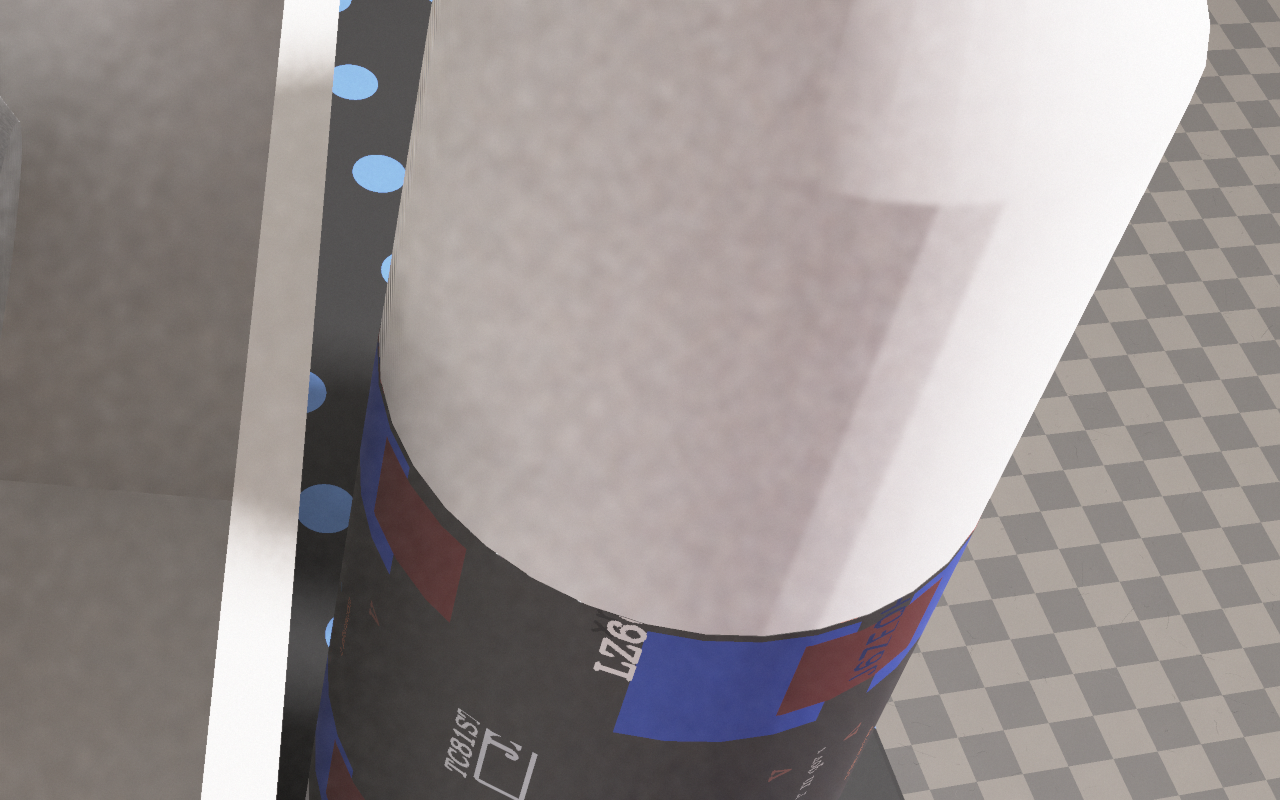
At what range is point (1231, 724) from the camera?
56.62 inches

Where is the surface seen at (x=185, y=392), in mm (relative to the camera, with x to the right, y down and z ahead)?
(-90, -1, 443)

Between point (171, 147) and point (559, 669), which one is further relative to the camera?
point (171, 147)

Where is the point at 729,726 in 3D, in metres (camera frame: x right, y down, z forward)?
(0.012, 0.044, 0.299)

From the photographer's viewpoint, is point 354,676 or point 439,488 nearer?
point 439,488

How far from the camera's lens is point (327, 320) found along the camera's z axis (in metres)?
0.51

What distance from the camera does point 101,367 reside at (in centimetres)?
43.7

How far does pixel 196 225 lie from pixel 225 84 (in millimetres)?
35

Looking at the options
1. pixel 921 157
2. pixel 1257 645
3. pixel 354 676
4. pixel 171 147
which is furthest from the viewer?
pixel 1257 645

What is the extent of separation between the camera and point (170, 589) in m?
0.45

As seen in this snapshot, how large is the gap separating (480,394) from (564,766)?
0.215ft

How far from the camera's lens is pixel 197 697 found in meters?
0.44

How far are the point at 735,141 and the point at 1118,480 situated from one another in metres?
1.38

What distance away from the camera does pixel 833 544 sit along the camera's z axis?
10.67 inches

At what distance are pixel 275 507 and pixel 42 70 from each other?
0.15 m

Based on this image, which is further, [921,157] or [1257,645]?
[1257,645]

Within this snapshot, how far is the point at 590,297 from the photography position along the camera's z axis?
24.5 cm

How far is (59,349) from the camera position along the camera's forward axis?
43.2 cm

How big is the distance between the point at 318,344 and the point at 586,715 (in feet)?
0.74

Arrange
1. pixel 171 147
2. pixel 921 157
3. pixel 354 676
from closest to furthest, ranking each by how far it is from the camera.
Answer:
pixel 921 157 → pixel 354 676 → pixel 171 147

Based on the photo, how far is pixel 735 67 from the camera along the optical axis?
22.1 cm

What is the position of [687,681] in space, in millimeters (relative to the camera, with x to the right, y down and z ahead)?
(6, 37, 290)

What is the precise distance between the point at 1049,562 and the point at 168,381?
3.691 ft
